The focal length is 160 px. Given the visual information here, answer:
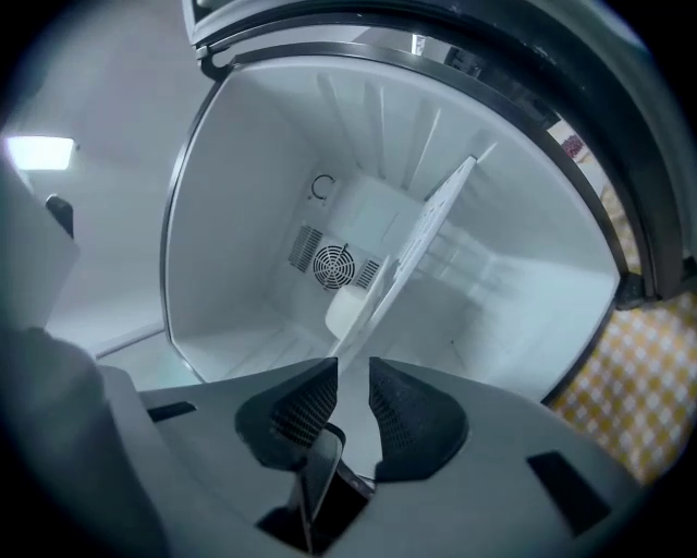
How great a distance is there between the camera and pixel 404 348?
309 mm

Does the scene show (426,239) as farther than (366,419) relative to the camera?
No

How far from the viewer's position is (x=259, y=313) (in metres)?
0.34

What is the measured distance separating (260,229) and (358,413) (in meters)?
0.36

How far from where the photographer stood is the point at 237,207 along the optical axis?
0.633 feet

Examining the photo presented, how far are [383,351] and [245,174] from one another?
1.259ft

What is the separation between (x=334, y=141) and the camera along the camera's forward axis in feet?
0.58

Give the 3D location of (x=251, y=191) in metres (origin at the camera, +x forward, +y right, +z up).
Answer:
(0.196, -0.136, 0.123)

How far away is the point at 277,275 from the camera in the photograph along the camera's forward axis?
344 millimetres

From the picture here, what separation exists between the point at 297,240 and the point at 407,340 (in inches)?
11.59

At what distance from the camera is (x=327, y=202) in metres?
0.28

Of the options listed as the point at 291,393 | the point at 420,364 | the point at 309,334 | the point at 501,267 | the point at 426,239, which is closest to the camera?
the point at 291,393

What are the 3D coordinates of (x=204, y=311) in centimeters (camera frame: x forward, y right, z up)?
(21.8, -23.6, -5.2)

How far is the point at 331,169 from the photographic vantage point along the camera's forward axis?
265mm

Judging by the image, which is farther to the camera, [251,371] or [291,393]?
[251,371]

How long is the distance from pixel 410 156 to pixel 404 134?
1.30 inches

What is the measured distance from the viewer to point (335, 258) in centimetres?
29.5

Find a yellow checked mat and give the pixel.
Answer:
(643, 403)
